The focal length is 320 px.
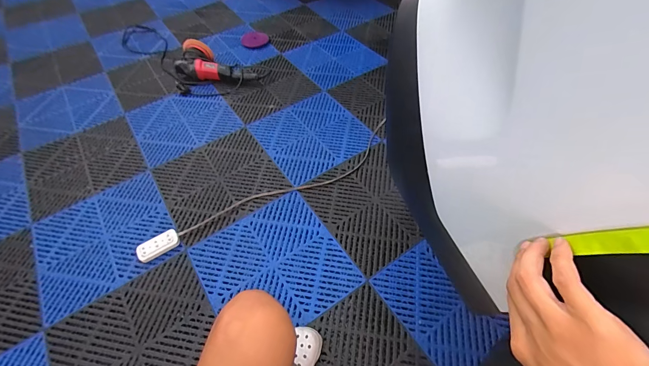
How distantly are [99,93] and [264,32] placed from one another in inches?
33.03

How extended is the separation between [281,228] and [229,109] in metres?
0.64

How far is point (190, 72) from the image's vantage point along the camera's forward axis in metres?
1.43

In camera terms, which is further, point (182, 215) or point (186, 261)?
point (182, 215)

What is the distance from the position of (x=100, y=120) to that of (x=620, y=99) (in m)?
1.62

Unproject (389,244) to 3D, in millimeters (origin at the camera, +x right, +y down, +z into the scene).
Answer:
(200, 188, 975)

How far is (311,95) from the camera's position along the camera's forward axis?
4.608 feet

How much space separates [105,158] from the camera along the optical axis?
1.19m

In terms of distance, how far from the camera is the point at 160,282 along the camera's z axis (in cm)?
91.6

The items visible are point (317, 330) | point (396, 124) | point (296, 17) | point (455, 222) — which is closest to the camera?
point (455, 222)

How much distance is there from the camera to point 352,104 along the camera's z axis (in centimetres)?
134.0

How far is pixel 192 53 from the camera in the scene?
1449 mm

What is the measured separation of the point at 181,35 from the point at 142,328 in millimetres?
1521

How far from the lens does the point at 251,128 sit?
128.8cm

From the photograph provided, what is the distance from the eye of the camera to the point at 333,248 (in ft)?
3.18

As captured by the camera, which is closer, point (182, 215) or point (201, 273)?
point (201, 273)

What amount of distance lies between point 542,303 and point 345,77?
1.35 meters

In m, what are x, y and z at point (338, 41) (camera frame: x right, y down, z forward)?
(0.072, -0.743, 1.656)

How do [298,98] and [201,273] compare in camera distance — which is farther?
[298,98]

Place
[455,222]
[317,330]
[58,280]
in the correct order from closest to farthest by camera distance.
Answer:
[455,222], [317,330], [58,280]

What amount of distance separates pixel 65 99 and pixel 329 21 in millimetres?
1332

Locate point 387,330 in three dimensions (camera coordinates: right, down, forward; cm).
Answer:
(16.6, 38.8, 83.1)

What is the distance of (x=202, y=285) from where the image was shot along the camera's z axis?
913 millimetres
